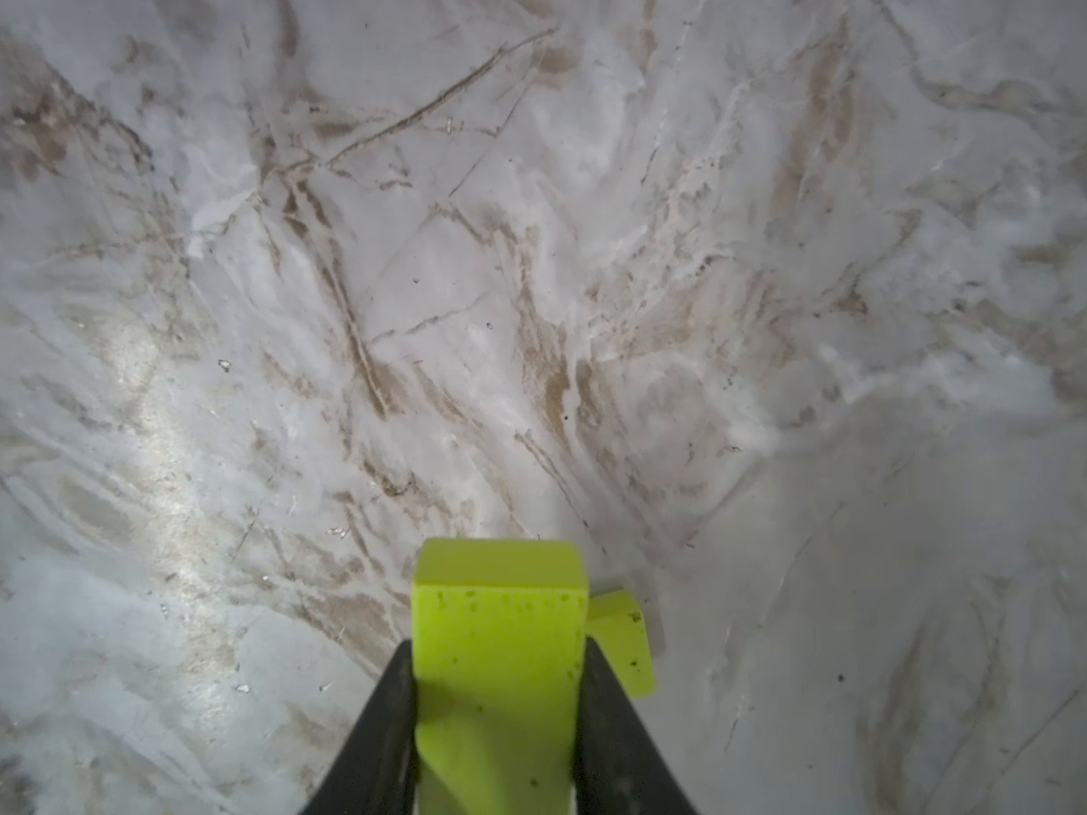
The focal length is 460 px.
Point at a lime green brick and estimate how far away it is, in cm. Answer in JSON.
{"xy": [501, 595], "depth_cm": 7.5}
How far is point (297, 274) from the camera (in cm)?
15.4
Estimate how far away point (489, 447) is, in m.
0.163
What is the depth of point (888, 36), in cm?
17.1
